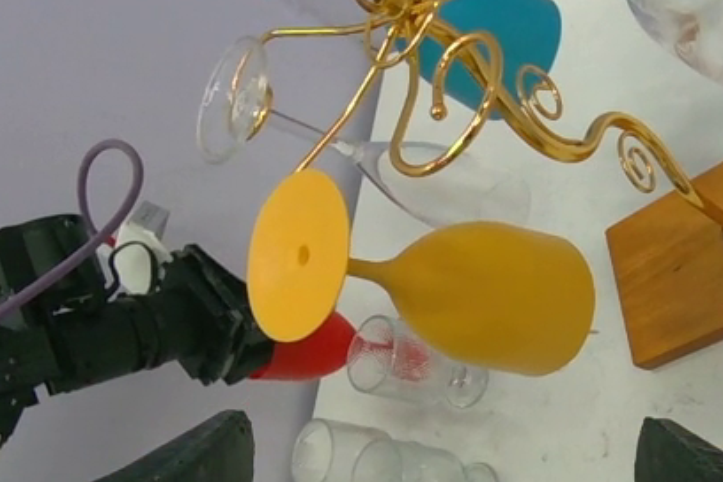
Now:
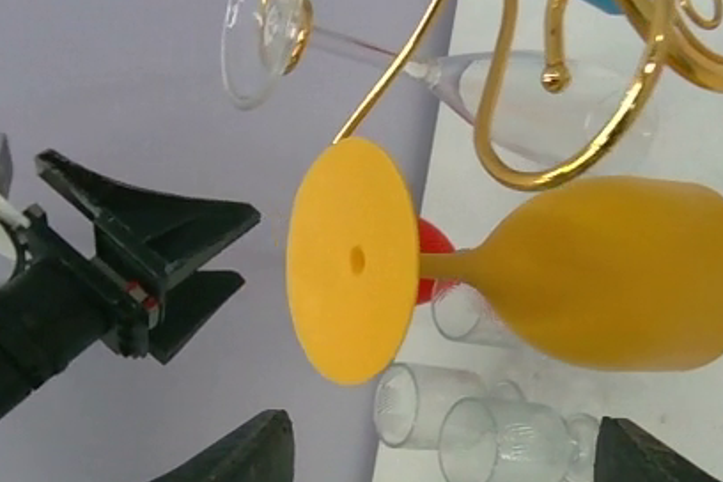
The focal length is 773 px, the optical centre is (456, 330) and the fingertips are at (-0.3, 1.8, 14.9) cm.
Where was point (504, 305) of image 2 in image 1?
[408, 304]
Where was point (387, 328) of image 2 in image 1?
[322, 302]
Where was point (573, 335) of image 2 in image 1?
[462, 329]
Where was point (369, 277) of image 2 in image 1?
[311, 266]
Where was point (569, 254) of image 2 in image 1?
[455, 266]
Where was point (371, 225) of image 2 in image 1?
[315, 229]
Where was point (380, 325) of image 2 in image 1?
[317, 300]
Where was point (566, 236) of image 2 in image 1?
[454, 253]
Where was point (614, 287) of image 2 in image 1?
[487, 292]
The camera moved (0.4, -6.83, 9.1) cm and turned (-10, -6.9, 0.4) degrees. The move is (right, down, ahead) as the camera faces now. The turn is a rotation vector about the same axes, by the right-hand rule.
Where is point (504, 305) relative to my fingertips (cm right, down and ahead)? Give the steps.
In image 1: (408, 304)
Lens distortion: small
Corrected for the turn = (408, 304) rotated by (10, 6.9, -0.4) degrees = (501, 167)
Disparity in y = 167 − 305 = -138 px
Pixels from centre = 167 − 330 = -163 px
Depth = (focal length × move down − pixels from centre × move ahead) / disparity = (773 × (-6.83) − (-163) × 9.1) / (-138) = (-5279.59 − (-1483.3)) / (-138) = -3796.29 / (-138) = 27.5 cm
Right of the camera = (x − centre x) × depth / focal length = (504 − 456) × 27.5 / 773 = 1.7 cm
Down from the camera = (y − centre y) × depth / focal length = (305 − 330) × 27.5 / 773 = -0.9 cm
Offset = (right, down, depth) − fingertips = (1.7, -0.9, 27.5) − (-0.3, 1.8, 14.9) = (2.0, -2.7, 12.6) cm
Would closing now pinch that exact spot? no
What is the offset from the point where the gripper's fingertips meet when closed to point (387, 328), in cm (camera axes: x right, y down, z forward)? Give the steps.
In image 1: (322, 302)
Lens distortion: small
Corrected for the turn = (322, 302) rotated by (10, 6.9, -0.4) degrees = (414, 166)
Disparity in y = 166 − 328 = -162 px
Pixels from centre = 166 − 330 = -164 px
Depth = (focal length × move down − pixels from centre × move ahead) / disparity = (773 × (-6.83) − (-164) × 9.1) / (-162) = (-5279.59 − (-1492.4)) / (-162) = -3787.19 / (-162) = 23.4 cm
Right of the camera = (x − centre x) × depth / focal length = (387 − 456) × 23.4 / 773 = -2.1 cm
Down from the camera = (y − centre y) × depth / focal length = (328 − 330) × 23.4 / 773 = -0.1 cm
Offset = (right, down, depth) − fingertips = (-2.1, -0.1, 23.4) − (-0.3, 1.8, 14.9) = (-1.8, -1.9, 8.5) cm
Would closing now pinch that exact spot? no
